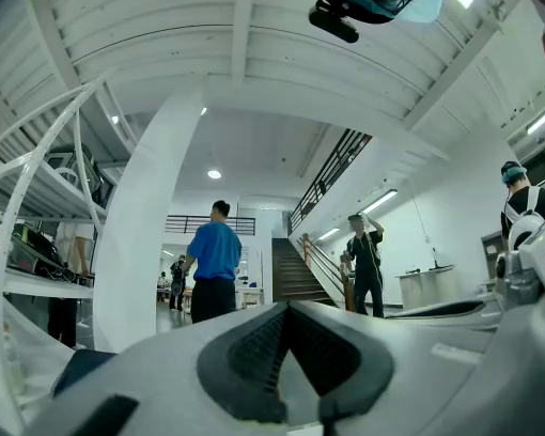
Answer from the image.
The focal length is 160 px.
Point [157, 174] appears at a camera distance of 76.4 cm.
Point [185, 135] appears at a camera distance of 104.1 cm.
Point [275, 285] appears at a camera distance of 232.2 cm.
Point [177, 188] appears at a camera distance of 634.9 cm.
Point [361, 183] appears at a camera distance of 273.1 cm.
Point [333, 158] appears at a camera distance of 358.8 cm.
